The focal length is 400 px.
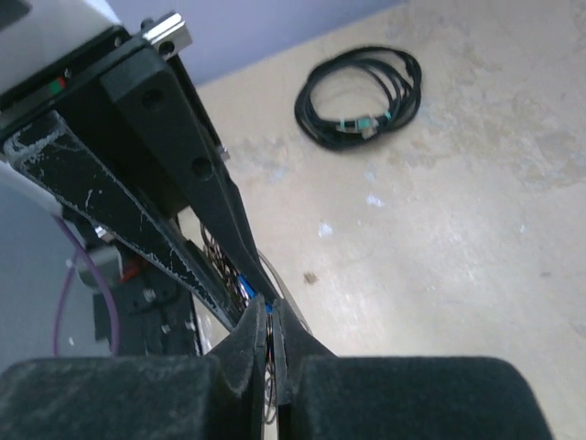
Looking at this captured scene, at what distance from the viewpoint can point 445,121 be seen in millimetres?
523

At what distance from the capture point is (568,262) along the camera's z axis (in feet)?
1.343

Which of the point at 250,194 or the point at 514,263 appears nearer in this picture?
the point at 514,263

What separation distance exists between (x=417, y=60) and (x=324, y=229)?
0.277 metres

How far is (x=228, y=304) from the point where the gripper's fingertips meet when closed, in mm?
32

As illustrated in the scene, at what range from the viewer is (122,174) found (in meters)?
0.148

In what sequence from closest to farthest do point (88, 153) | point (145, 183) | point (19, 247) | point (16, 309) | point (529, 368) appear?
1. point (88, 153)
2. point (145, 183)
3. point (529, 368)
4. point (16, 309)
5. point (19, 247)

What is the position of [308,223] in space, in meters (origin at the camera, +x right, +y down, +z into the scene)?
(0.018, 0.004, 0.495)

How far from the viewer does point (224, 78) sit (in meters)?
0.658

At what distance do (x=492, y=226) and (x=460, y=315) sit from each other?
0.109 m

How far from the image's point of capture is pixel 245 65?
67.4 centimetres

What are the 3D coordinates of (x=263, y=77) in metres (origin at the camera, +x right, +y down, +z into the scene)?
(-0.049, -0.228, 0.637)

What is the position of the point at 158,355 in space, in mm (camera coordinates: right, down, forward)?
(-156, 157, 452)

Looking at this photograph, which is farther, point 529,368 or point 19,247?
point 19,247

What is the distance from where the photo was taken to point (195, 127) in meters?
0.143

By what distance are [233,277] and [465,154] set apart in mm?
410

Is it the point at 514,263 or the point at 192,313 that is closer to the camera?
the point at 514,263

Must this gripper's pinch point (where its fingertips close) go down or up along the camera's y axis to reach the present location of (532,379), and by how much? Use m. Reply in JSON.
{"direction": "down", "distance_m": 0.117}

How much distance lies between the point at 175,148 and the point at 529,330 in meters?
0.387

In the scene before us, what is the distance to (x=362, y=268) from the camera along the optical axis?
0.453 metres

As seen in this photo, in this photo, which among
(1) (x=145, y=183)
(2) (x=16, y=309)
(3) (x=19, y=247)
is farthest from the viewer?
(3) (x=19, y=247)

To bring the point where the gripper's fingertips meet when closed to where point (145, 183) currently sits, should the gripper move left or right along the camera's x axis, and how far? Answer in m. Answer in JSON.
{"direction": "left", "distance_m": 0.052}

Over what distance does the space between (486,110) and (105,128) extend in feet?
1.648

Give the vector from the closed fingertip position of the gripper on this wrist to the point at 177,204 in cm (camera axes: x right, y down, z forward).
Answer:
(-4.2, -3.5, 2.1)

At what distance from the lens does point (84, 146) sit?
127 mm

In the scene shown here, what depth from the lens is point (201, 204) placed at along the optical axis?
15.8cm
